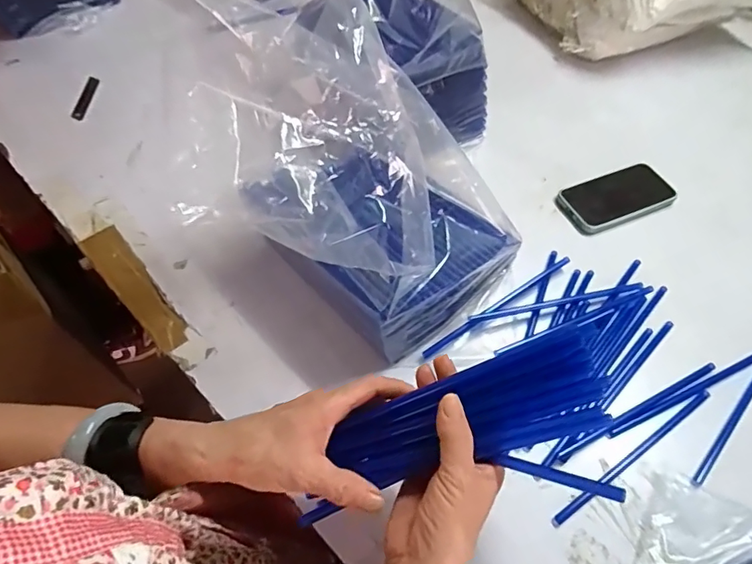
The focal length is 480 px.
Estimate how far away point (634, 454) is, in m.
0.46
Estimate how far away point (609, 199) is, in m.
0.65
